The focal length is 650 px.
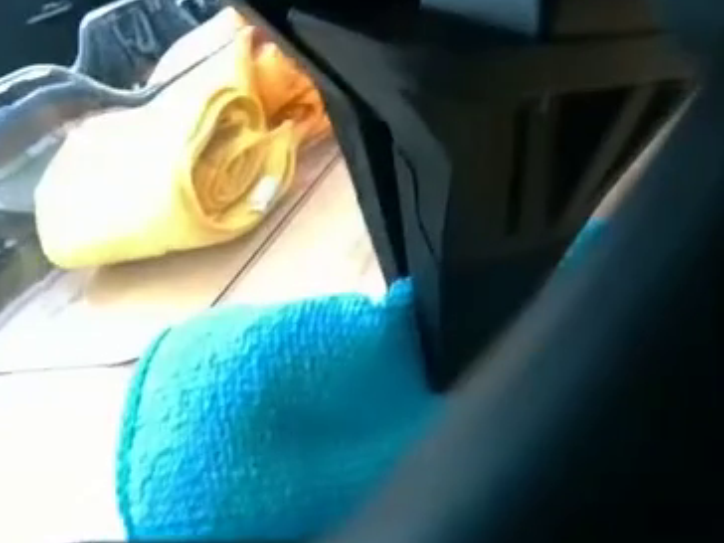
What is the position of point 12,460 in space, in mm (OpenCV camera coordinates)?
(-127, 70, 256)

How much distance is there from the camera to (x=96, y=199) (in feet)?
1.06

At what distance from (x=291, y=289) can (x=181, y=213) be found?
0.216ft

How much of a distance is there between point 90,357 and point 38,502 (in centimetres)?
8.3

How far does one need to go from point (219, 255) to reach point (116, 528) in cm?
15.5

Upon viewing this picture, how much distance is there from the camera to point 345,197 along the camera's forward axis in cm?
32.5

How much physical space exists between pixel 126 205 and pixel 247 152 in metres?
0.06

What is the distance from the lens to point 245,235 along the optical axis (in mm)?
338

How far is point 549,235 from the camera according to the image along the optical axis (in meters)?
0.09

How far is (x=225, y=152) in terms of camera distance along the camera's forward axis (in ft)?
1.02

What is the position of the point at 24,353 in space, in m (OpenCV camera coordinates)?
(-0.158, 0.039, 0.331)

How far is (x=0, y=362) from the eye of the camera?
1.087 ft

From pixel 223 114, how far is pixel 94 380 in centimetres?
13.0

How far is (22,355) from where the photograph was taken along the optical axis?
1.083 ft

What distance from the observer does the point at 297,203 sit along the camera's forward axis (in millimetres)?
342

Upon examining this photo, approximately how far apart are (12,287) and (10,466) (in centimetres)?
16.1

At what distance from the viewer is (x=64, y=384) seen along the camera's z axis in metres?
0.29

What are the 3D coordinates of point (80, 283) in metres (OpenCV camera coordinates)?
(-0.150, 0.007, 0.377)
